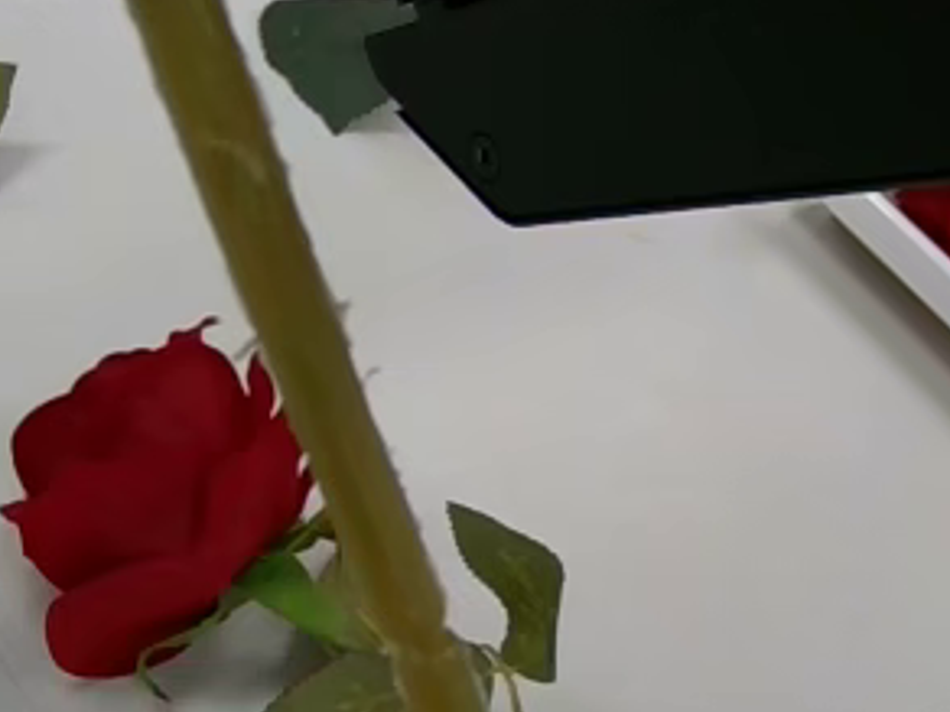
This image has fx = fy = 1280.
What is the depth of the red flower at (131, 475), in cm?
30.7
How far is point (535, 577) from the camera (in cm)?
32.7
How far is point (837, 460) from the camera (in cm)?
54.3
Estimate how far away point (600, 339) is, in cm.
51.8
